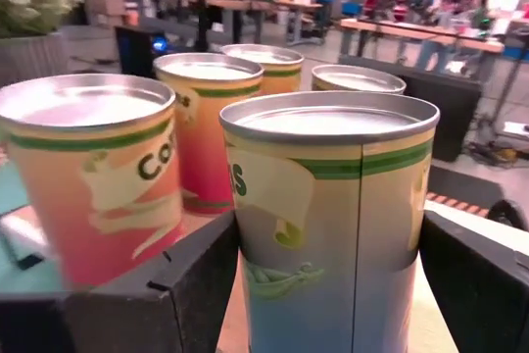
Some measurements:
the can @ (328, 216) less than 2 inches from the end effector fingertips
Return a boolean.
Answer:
True
